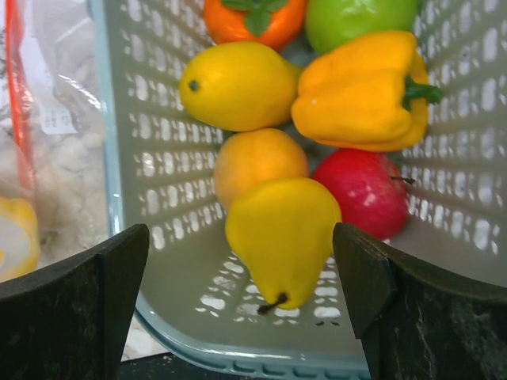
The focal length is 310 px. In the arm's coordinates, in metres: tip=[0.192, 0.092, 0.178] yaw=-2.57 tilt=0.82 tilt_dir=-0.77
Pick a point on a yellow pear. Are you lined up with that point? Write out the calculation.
Yellow pear: at (281, 233)
Spot straight below the gripper: (255, 218)
Error right in the image ≈ 0.015 m
Error up in the image ≈ -0.008 m
Image right, in the arm's axes = (cos(yaw), sin(yaw)) = (cos(-2.57), sin(-2.57)) = (-0.841, -0.541)
Image up, in the arm's axes = (-sin(yaw), cos(yaw)) = (0.541, -0.841)
Move = error right · image right + error up · image up = 0.015 · (-0.841, -0.541) + (-0.008) · (0.541, -0.841) = (-0.017, -0.001) m
New position = tip + move = (0.192, 0.092) + (-0.017, -0.001) = (0.175, 0.091) m
Distance to move = √((-0.017)² + (-0.001)²) = 0.017 m
Lined up (within 0.02 m)? 0.017 < 0.02, so yes
